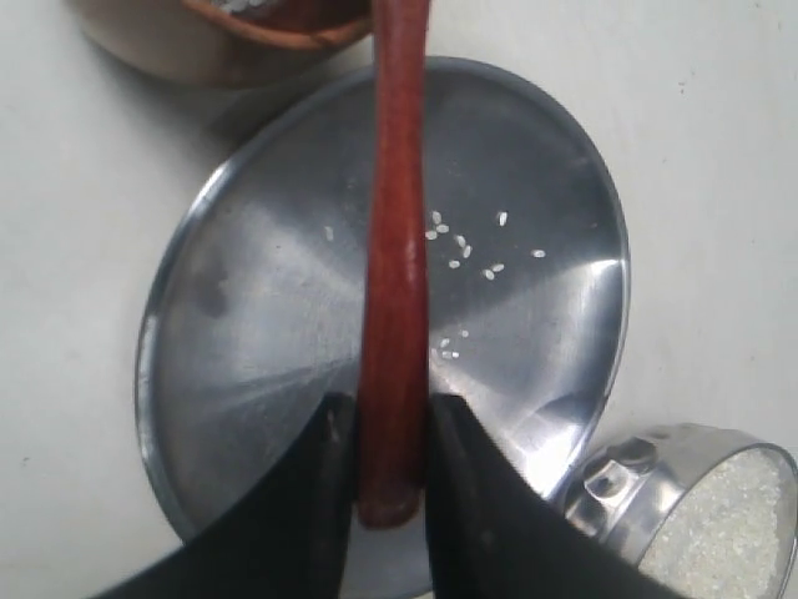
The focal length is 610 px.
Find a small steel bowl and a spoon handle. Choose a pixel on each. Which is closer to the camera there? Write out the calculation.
Small steel bowl: at (625, 492), depth ~ 24.9 cm
Spoon handle: at (394, 377), depth ~ 10.5 cm
Comparison: 10.5 < 24.9
Answer: spoon handle
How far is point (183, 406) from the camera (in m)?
0.186
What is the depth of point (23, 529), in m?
0.175
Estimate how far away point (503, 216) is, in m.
0.241
